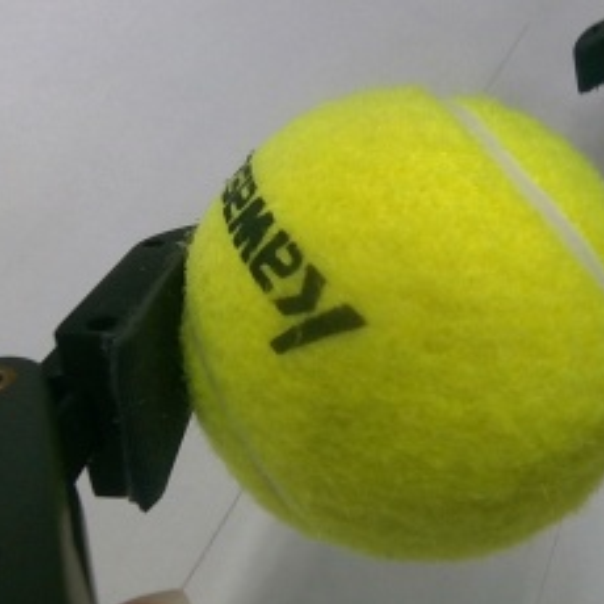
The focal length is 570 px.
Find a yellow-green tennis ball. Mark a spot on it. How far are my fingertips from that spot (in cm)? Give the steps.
Where the fingertips would meet: at (387, 290), depth ~ 10.8 cm
Yellow-green tennis ball: at (418, 324), depth ~ 5.0 cm
Ahead = object depth - fingertip depth = 5.0 - 10.8 = -5.8 cm
Right of the fingertips ~ 0.0 cm
Down from the fingertips ~ 0.5 cm
Total distance = sqrt(ahead**2 + right**2 + down**2) = sqrt((-5.8)**2 + 0.0**2 + 0.5**2) = 5.8 cm
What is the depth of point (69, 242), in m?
0.20
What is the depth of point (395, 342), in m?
0.05
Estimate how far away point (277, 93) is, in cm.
26.0
